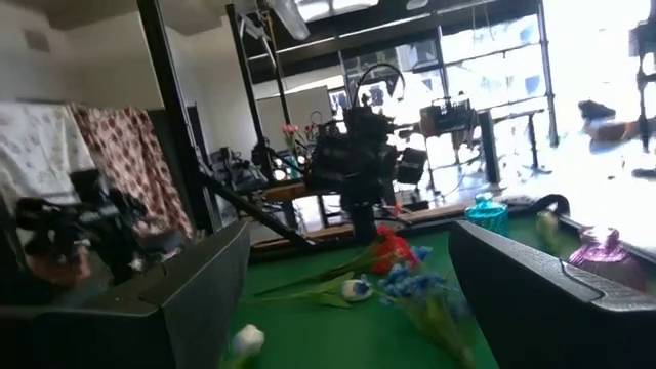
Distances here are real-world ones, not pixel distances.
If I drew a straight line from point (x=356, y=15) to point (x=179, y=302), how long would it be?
4.97 m
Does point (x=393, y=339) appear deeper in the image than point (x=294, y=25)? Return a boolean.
false
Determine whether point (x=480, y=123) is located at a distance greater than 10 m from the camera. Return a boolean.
false
